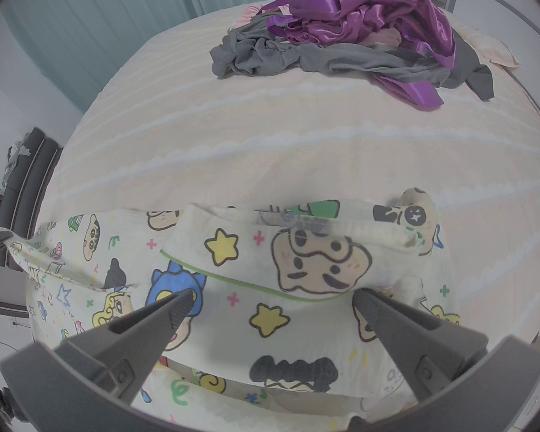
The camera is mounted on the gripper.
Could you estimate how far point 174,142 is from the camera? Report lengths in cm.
The distance between the lens and point 174,142 is 16.4 cm.
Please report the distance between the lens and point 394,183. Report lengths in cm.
The estimated depth of point 394,183 from the camera is 11.7 cm.
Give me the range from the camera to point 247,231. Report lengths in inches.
The estimated depth of point 247,231 from the camera is 4.1 in.
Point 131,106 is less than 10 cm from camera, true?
no
